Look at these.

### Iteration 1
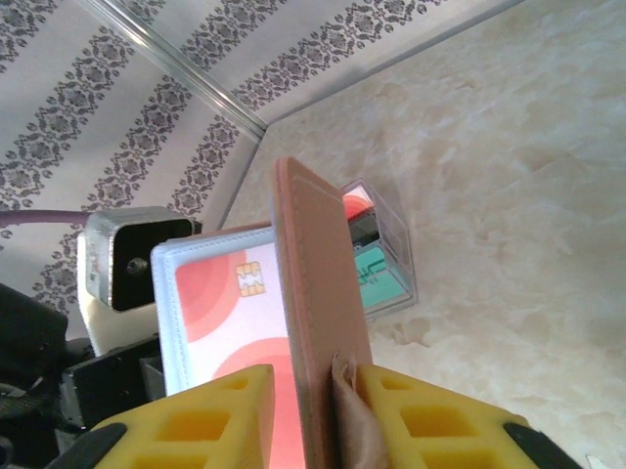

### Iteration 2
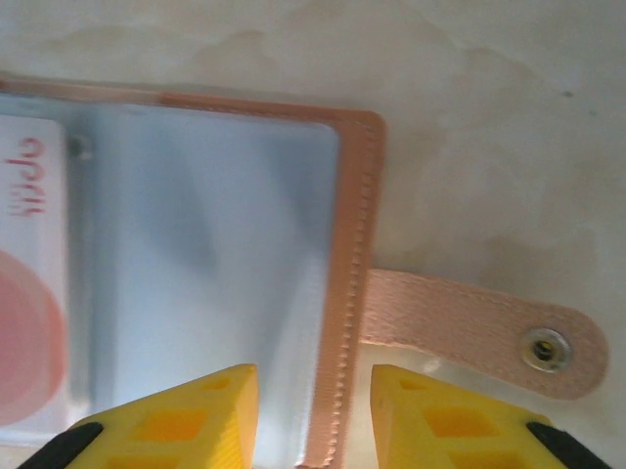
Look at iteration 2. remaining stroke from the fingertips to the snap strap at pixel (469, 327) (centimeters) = 1.5
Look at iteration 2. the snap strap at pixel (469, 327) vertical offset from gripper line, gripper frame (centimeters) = 0.5 up
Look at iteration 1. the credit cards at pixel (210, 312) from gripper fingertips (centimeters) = 5.8
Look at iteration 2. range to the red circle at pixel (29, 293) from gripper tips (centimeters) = 7.9
